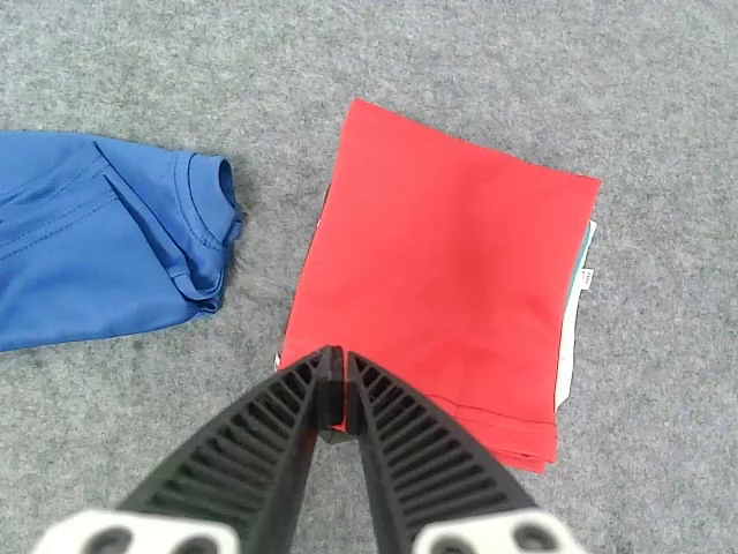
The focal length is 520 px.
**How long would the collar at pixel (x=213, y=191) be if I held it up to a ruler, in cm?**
5 cm or so.

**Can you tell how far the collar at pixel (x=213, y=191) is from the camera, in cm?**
It's roughly 29 cm from the lens.

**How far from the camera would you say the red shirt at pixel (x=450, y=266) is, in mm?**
Its depth is about 284 mm.

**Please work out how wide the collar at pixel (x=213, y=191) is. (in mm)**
Close to 30 mm.

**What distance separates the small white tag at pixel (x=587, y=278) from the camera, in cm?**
Approximately 35 cm.

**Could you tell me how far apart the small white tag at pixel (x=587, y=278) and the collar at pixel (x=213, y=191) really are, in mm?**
It comes to 242 mm.

